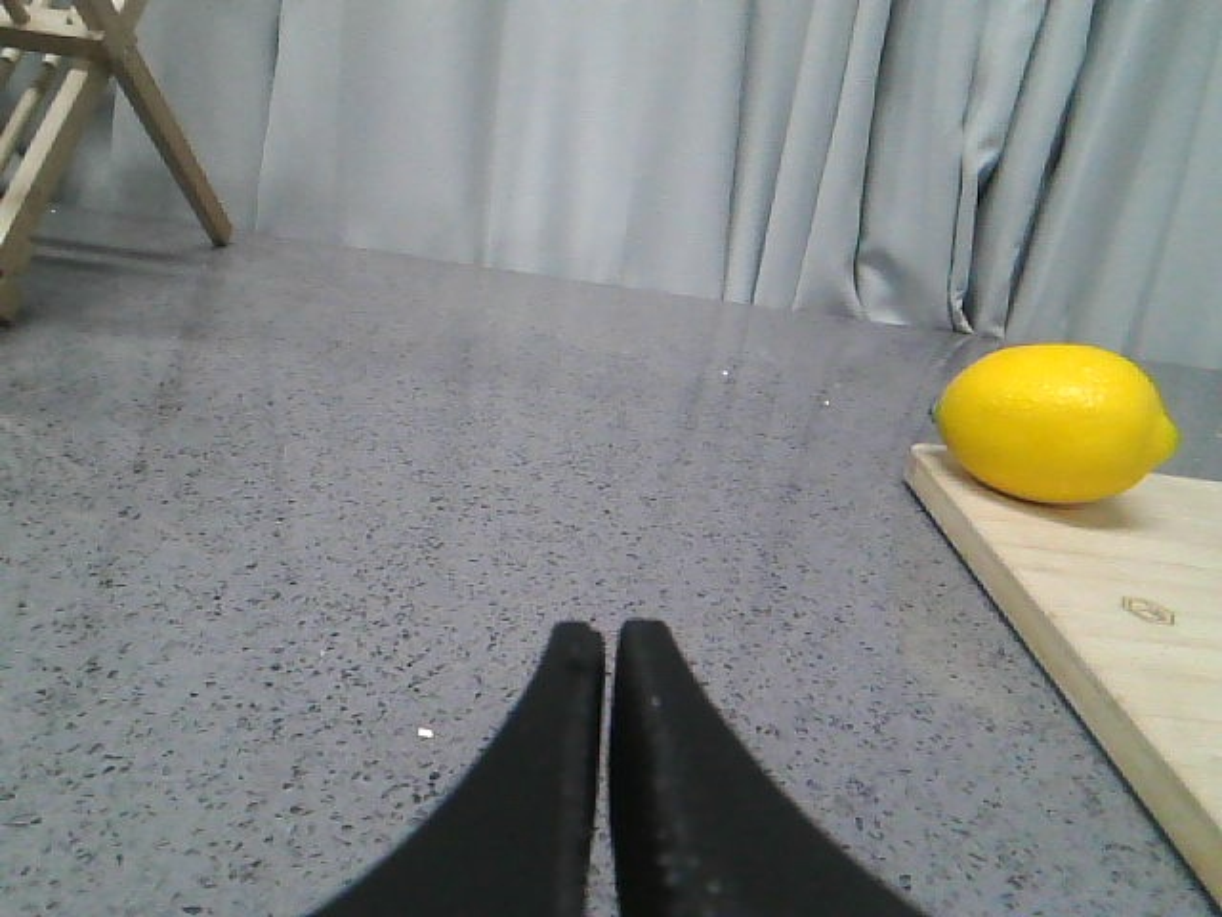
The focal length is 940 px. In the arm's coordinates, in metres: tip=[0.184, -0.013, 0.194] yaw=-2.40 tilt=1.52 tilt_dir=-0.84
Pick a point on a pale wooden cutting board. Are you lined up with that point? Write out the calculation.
Pale wooden cutting board: pixel (1089, 612)
Spot straight below the gripper: below the image
Error right in the image ≈ 0.172 m
Error up in the image ≈ 0.168 m
Image right, in the arm's axes = (cos(yaw), sin(yaw)) = (cos(-2.40), sin(-2.40)) = (-0.737, -0.675)
Image up, in the arm's axes = (-sin(yaw), cos(yaw)) = (0.675, -0.737)
Move = error right · image right + error up · image up = 0.172 · (-0.737, -0.675) + 0.168 · (0.675, -0.737) = (-0.013, -0.240) m
Target = tip + move = (0.184, -0.013) + (-0.013, -0.240) = (0.171, -0.253) m
Distance to move = √((-0.013)² + (-0.240)²) = 0.240 m
Lined up (within 0.02 m)? 0.240 ≥ 0.02, so no
